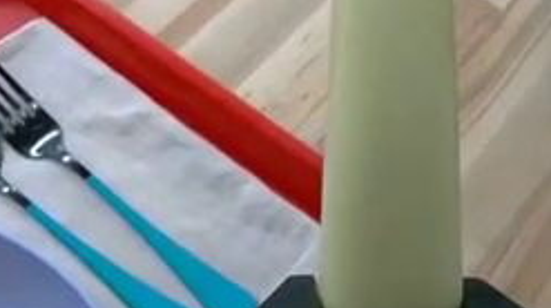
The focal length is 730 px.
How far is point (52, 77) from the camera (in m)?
0.399
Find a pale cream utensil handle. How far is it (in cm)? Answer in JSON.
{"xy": [389, 99], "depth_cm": 9.0}
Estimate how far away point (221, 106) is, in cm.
38.9
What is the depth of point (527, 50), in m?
0.457
